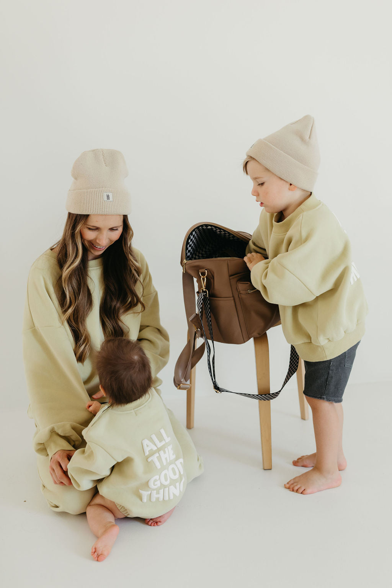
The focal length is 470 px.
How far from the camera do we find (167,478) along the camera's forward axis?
128 centimetres

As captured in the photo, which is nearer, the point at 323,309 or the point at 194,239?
the point at 323,309

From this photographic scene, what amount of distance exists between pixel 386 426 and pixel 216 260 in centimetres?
99

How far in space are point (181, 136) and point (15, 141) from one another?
636mm

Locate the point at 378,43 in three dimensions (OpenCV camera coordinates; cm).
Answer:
(77, -106, 198)

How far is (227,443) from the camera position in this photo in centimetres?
176

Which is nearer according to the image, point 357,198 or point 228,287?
point 228,287

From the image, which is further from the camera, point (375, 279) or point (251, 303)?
point (375, 279)

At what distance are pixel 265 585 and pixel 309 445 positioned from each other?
703 millimetres

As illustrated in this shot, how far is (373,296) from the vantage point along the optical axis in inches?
86.4

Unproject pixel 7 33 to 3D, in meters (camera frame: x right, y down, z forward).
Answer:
(-0.68, -0.94, 1.69)

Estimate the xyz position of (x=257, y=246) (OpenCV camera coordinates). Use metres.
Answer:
(0.22, -0.17, 1.63)

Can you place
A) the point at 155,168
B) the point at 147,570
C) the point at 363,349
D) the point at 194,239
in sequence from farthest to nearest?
the point at 363,349 > the point at 155,168 > the point at 194,239 > the point at 147,570

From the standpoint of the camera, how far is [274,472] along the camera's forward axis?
1565 millimetres

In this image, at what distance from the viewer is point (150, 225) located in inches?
76.4

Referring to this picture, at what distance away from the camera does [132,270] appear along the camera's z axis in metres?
1.52

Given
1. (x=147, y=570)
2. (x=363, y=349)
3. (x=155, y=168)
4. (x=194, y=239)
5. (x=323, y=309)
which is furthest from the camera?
(x=363, y=349)

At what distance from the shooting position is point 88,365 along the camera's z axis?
149 centimetres

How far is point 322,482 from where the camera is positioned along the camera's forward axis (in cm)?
145

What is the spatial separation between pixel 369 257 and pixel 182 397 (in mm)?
1079

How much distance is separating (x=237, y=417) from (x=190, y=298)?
2.18 feet

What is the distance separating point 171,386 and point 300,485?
0.83 meters

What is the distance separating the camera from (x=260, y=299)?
1.49m
